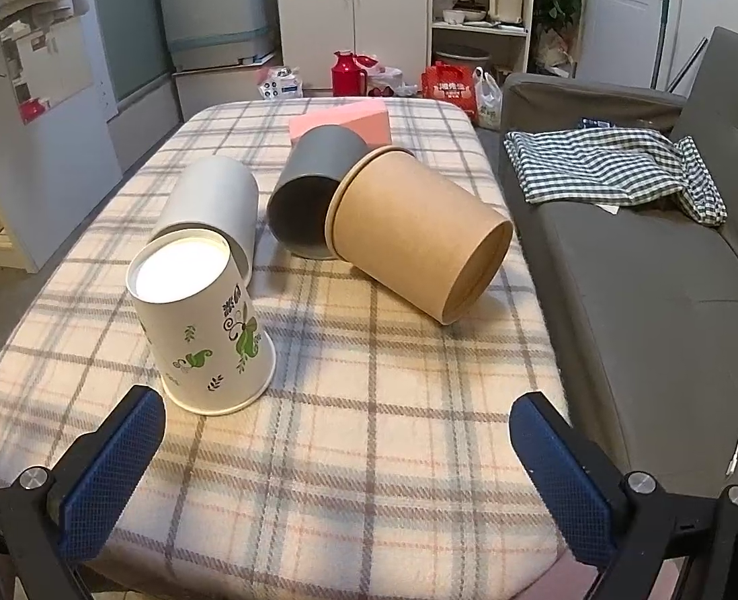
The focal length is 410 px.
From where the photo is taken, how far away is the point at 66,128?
107.6 cm

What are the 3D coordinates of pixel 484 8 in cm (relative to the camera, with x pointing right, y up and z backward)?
(61.6, 144.6, -165.4)

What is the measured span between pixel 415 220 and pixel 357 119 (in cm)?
19.6

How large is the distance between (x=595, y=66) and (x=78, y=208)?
91.40 inches

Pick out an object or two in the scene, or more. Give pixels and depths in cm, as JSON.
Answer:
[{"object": "printed paper cup", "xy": [203, 328], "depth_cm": 17.7}, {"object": "plaid-covered tabletop", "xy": [394, 466], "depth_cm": 19.5}, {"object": "white cup", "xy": [212, 204], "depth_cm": 24.2}, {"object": "pink box", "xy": [365, 118], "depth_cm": 36.6}, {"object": "grey cup", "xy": [316, 197], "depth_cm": 28.5}, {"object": "brown paper cup", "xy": [424, 241], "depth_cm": 21.9}]

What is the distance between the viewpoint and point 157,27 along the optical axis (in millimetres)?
1515

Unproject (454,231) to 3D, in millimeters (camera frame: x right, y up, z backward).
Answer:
(46, 36, -215)

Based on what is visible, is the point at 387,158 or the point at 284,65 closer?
the point at 387,158

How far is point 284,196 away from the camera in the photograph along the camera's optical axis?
272mm

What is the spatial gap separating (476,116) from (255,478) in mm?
1855

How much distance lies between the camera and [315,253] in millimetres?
307

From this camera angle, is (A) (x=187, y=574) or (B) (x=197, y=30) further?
(B) (x=197, y=30)

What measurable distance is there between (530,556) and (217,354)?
0.592 ft

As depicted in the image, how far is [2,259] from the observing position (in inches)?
41.03

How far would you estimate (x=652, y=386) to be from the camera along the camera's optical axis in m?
0.449

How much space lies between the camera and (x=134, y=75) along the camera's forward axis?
1.453 m

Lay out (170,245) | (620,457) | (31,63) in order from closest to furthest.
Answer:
(170,245), (620,457), (31,63)

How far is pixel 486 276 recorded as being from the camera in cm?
27.0
